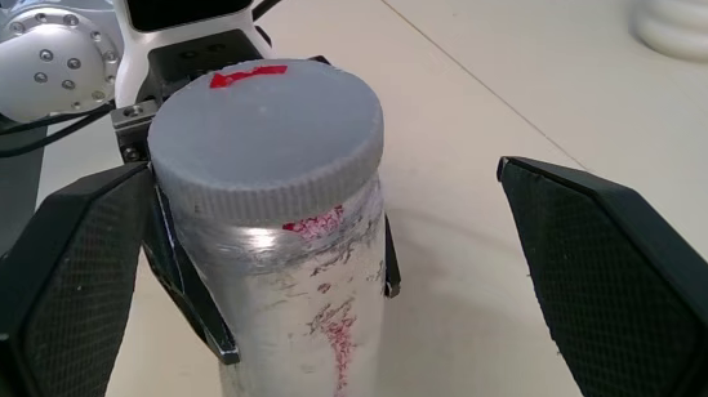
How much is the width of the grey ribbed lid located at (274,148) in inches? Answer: The width of the grey ribbed lid located at (274,148) is 1.9 inches.
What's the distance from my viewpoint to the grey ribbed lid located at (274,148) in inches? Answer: From the lens, the grey ribbed lid located at (274,148) is about 3.9 inches away.
